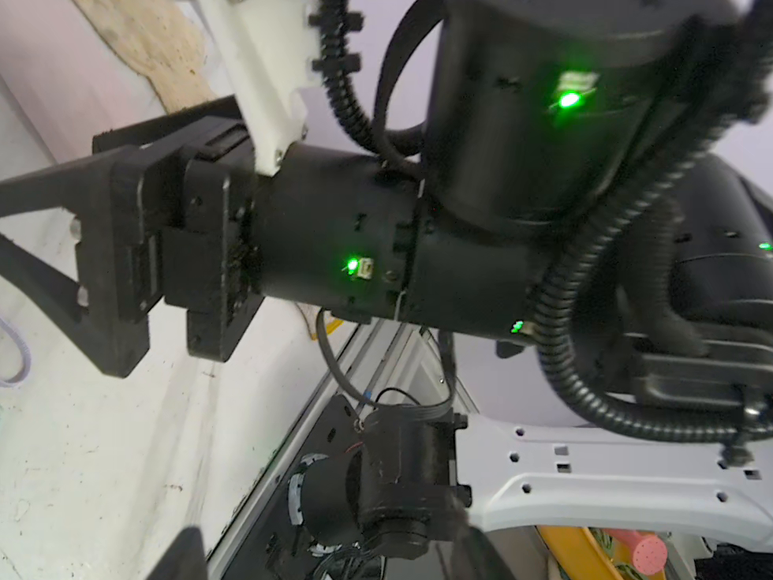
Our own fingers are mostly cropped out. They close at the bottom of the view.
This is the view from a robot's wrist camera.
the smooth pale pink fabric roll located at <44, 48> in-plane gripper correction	0.200 metres left, then 0.043 metres up.
